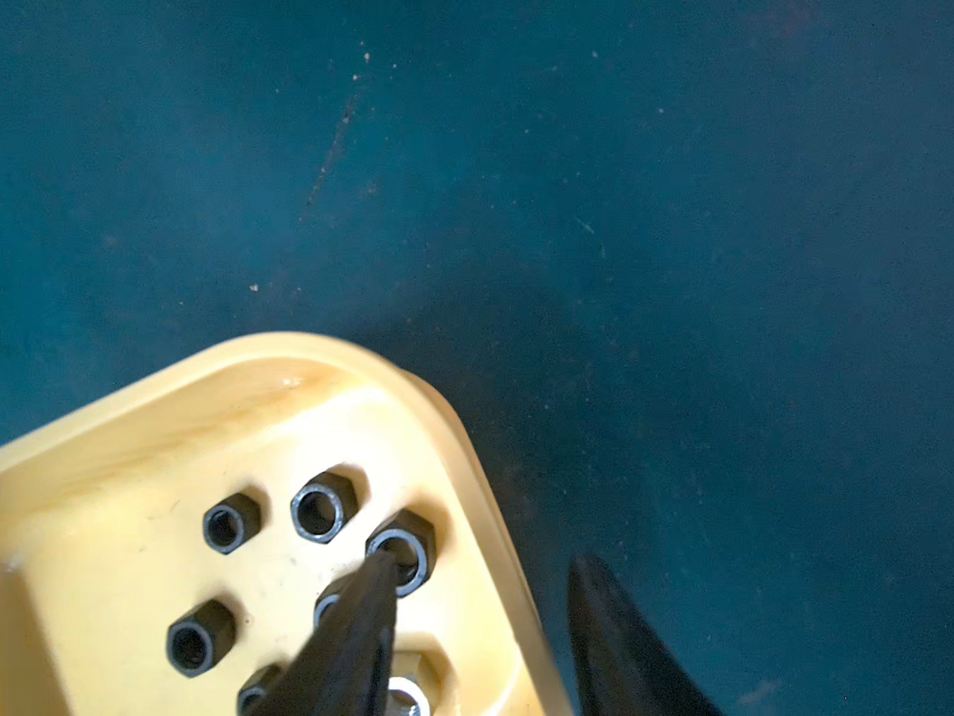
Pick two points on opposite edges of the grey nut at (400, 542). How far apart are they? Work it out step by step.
Real size ≈ 2.4 cm
Opposite edges: (384, 521), (428, 578)
Size in the image = √((428 - 384)² + (578 - 521)²) = 72 px
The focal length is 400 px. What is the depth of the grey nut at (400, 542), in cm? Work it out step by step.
Depth = focal length × real size / size in the image = 400 × 2.4 / 72 = 13.3 cm
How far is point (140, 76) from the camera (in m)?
0.178
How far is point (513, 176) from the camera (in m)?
0.161
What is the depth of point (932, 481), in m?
0.144
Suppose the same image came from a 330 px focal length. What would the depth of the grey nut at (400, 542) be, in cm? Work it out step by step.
Depth = focal length × real size / size in the image = 330 × 2.4 / 72 = 11.0 cm
